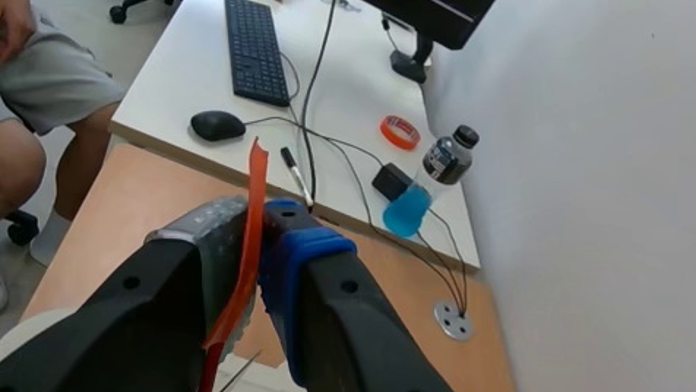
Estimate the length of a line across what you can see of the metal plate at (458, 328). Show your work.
Real span ~ 7.3 cm
Opposite edges: (434, 309), (472, 334)
Span in the image = sqrt((472 - 434)**2 + (334 - 309)**2) = 45 px
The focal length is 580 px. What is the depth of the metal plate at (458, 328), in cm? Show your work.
Depth = focal length * real span / span in the image = 580 * 7.3 / 45 = 94.1 cm
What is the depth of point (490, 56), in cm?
130.9
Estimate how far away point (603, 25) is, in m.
0.97
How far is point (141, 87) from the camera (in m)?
0.97
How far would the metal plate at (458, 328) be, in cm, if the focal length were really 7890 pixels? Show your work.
Depth = focal length * real span / span in the image = 7890 * 7.3 / 45 = 1279.9 cm
